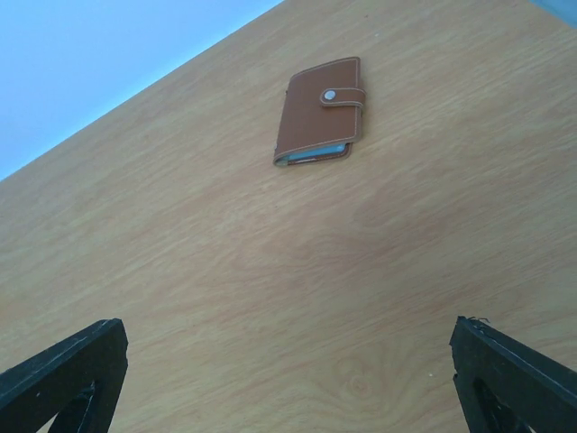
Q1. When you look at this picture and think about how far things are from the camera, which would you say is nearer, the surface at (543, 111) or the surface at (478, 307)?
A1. the surface at (478, 307)

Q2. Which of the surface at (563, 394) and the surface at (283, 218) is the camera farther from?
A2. the surface at (283, 218)

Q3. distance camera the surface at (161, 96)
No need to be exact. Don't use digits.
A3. forty-nine centimetres

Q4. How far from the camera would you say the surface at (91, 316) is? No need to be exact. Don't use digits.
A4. thirty-three centimetres

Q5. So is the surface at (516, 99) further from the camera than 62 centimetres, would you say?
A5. no

